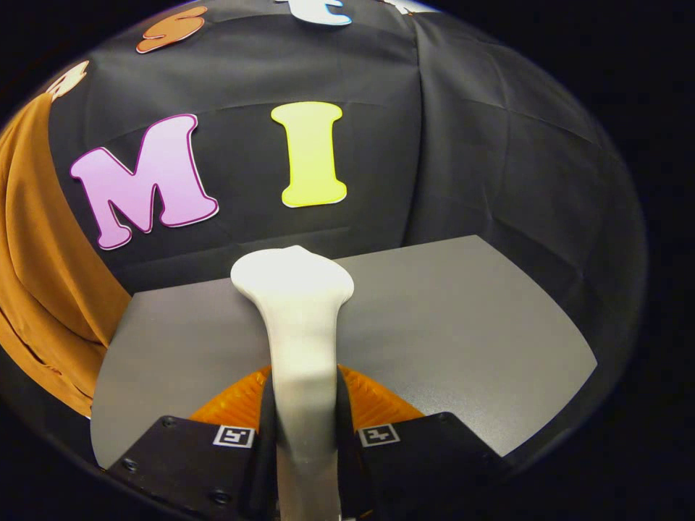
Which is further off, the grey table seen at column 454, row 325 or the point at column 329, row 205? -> point at column 329, row 205
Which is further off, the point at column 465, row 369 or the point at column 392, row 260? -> point at column 392, row 260
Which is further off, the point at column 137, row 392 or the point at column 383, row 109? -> point at column 383, row 109
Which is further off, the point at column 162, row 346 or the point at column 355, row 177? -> point at column 355, row 177
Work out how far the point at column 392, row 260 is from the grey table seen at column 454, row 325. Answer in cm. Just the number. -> 10.8
